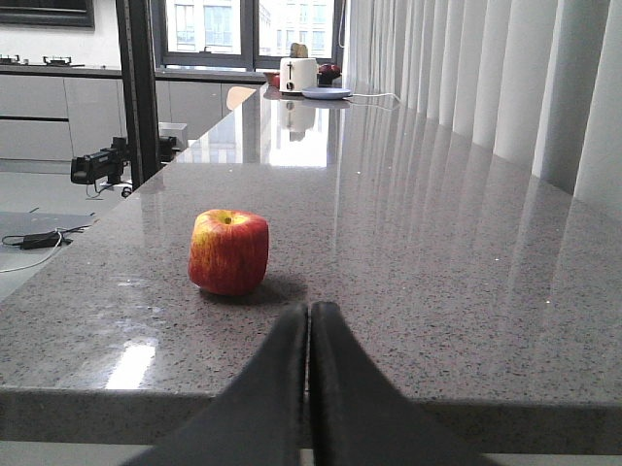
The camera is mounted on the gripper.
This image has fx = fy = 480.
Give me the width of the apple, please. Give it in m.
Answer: 0.06
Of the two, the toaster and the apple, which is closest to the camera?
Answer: apple
